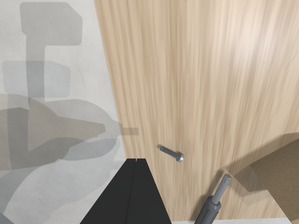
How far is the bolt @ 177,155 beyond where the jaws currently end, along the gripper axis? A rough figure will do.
roughly 2 inches

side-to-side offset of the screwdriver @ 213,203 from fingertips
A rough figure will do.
right 4 inches

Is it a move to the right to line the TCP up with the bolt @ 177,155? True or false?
true

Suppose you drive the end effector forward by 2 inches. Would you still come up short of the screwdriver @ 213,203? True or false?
false

